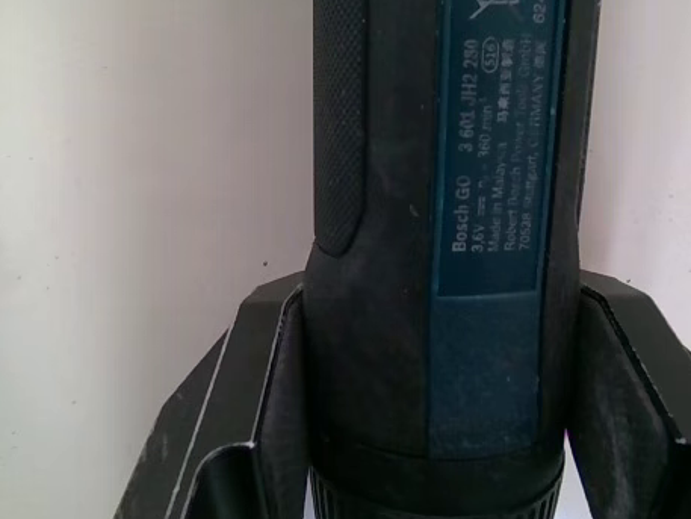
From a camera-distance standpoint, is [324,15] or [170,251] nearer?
[324,15]

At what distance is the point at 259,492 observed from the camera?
64mm

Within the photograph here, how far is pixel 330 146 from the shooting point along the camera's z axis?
0.227 feet

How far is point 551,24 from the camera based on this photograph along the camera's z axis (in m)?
0.061

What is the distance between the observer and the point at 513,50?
6.0 cm

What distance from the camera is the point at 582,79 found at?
0.063 m

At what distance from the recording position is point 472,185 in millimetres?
63

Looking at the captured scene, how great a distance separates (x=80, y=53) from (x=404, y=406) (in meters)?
0.080

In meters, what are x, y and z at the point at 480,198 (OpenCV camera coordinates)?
(0.015, -0.007, 0.064)

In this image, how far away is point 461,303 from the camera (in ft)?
0.220

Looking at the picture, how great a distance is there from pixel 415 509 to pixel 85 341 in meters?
0.074

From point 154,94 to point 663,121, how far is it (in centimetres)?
8.5

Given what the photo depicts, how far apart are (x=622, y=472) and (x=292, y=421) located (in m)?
0.040

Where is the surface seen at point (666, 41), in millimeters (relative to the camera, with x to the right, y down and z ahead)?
(51, -35, 90)

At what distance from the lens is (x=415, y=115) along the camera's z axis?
0.205ft

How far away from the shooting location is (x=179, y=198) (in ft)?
0.346

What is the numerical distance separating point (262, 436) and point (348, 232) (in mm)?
24

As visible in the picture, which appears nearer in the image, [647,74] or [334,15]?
[334,15]

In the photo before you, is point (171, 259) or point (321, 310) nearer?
point (321, 310)

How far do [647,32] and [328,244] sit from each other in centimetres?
6.3

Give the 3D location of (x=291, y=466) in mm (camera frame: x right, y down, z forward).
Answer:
(-6, 25, 72)
